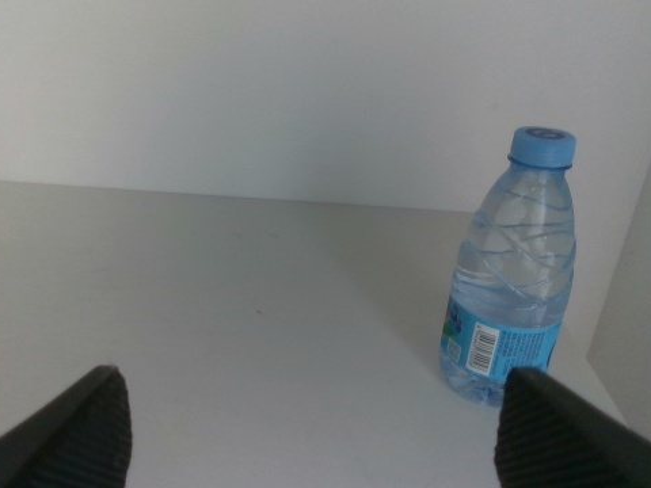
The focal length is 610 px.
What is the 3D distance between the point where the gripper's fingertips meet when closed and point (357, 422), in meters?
0.255

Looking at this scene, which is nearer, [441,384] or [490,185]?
[441,384]

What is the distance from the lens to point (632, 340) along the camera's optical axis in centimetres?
65.9

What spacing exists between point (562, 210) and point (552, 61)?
307 millimetres

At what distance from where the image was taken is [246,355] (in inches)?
15.95

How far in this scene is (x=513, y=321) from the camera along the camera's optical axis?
34.9 centimetres

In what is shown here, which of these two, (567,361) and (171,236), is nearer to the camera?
(567,361)

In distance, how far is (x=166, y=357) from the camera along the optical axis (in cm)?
39.6

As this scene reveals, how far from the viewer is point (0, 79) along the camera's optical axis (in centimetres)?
57.7

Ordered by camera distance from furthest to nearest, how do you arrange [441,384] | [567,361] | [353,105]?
1. [353,105]
2. [567,361]
3. [441,384]

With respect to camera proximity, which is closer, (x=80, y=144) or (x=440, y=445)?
(x=440, y=445)

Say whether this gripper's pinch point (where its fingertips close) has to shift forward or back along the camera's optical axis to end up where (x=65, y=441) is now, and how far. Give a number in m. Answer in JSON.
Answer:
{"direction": "back", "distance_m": 0.033}

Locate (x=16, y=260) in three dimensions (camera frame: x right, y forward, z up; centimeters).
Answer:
(-25.0, 48.5, -1.4)

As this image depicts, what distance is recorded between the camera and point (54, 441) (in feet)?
0.274

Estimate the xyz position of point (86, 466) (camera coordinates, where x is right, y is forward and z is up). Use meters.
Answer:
(-0.037, 0.093, -0.034)

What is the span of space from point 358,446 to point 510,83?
0.398 m

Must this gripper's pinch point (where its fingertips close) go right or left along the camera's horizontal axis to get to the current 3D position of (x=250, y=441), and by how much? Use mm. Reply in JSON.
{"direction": "left", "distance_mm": 41}

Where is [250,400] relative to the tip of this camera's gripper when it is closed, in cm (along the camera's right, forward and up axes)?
(-4.4, 25.0, -6.3)

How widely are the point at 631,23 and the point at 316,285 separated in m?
0.371

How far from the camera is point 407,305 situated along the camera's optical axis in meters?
0.484

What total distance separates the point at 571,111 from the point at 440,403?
36.0cm

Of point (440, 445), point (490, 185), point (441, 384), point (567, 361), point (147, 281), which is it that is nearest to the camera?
point (440, 445)

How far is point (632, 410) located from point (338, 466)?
44.7cm

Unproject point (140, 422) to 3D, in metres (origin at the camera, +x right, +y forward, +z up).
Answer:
(-0.105, 0.342, -0.101)

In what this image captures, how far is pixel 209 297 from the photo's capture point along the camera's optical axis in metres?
0.465

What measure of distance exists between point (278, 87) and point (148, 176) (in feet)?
0.548

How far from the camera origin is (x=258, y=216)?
60.9 cm
